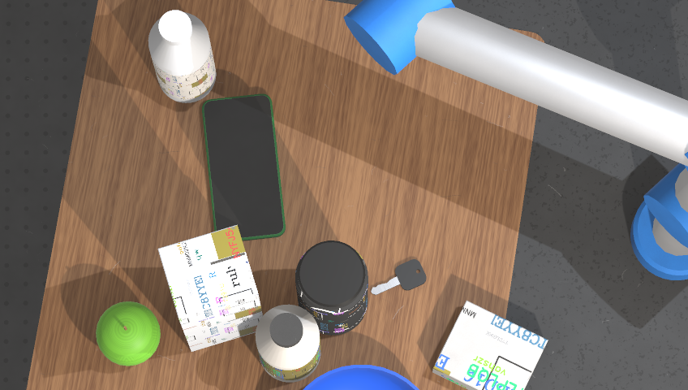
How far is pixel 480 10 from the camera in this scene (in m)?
2.798

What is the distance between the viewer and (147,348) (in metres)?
2.688

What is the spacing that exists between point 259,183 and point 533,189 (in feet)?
0.864

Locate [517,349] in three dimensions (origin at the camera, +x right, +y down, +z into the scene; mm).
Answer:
(163, 145, 2698)

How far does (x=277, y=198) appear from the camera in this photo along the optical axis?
9.030 ft

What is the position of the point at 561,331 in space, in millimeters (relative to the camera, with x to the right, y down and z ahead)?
(207, 129, 2734)

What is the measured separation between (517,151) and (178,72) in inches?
13.58

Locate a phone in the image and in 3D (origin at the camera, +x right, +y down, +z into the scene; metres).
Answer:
[243, 166], at (-0.096, -0.028, 2.759)

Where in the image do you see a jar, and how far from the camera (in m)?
(333, 286), 2.587 m

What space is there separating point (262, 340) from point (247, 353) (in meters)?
0.106

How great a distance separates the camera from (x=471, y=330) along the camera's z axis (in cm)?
270.2

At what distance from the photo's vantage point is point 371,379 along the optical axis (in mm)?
2702

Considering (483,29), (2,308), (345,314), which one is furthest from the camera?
(2,308)

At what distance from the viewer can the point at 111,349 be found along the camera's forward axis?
8.807 feet

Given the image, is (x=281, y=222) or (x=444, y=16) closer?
(x=444, y=16)

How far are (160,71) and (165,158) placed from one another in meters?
0.116

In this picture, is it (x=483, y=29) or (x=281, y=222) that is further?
(x=281, y=222)

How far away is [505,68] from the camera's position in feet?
7.778

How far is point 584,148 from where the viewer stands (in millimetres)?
2770
